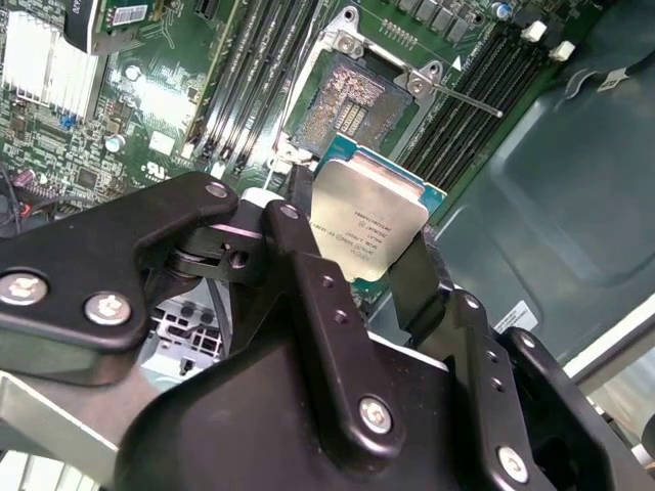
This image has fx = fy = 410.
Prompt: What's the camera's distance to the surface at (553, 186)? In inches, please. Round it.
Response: 8 inches

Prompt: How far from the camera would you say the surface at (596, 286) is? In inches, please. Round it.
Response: 6 inches

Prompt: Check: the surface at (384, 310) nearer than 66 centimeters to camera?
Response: Yep

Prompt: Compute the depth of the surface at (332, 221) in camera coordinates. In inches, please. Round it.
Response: 6 inches

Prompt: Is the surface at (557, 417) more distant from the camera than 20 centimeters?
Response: Nope

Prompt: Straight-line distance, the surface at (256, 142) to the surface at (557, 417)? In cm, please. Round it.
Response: 21 centimeters

